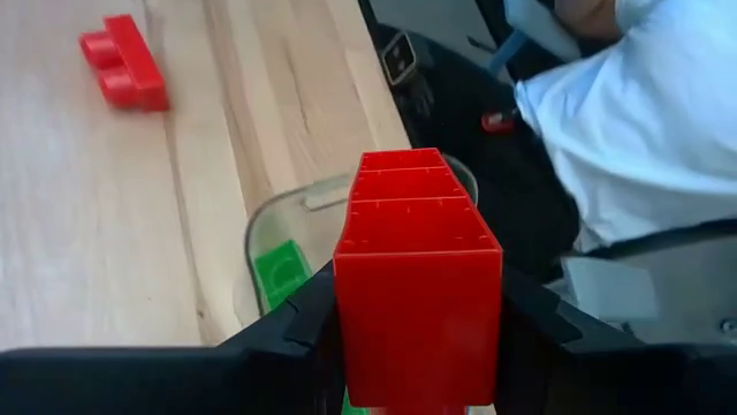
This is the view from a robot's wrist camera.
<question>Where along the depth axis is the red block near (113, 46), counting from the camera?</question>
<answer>0.262 meters.</answer>
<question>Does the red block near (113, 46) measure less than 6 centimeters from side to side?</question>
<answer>Yes.</answer>
